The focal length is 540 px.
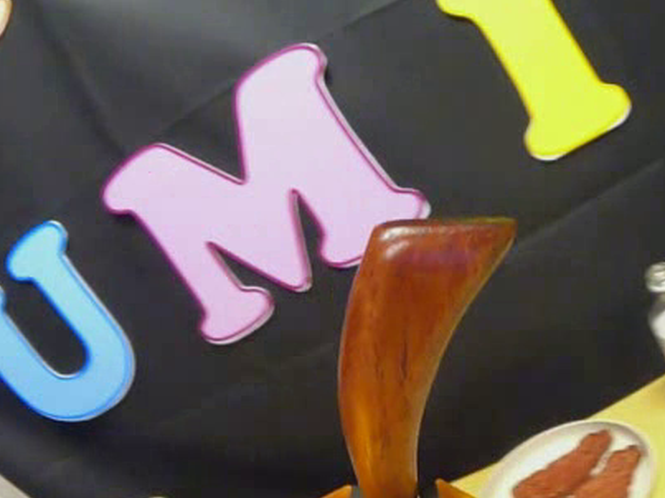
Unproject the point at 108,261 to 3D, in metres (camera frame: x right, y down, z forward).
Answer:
(-0.326, 0.020, 0.715)

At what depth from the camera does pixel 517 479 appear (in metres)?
0.51

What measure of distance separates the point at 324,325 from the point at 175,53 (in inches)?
18.26

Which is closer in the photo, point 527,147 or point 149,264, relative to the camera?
point 527,147

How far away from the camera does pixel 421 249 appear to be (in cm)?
10.2

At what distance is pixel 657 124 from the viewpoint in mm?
593

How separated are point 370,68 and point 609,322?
49.9 centimetres

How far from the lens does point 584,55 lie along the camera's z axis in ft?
1.94

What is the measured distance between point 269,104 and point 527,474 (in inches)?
23.27

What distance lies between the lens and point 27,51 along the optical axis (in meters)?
0.68

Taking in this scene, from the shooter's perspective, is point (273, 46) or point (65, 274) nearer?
point (273, 46)

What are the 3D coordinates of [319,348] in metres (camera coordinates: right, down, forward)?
(-0.019, 0.153, 0.703)

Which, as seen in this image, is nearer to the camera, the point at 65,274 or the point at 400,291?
the point at 400,291

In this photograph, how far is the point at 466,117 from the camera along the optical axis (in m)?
0.62

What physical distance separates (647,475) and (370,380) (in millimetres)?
458

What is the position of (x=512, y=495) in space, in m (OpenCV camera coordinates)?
(0.190, 0.308, 0.496)

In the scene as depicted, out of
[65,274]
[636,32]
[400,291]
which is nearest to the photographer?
[400,291]

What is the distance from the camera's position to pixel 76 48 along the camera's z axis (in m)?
0.66

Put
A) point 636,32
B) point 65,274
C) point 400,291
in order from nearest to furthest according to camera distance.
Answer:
1. point 400,291
2. point 636,32
3. point 65,274

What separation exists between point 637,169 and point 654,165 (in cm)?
2.7

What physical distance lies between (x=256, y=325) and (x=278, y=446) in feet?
0.73

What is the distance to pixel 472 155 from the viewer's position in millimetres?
630

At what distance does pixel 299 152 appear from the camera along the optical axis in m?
0.65
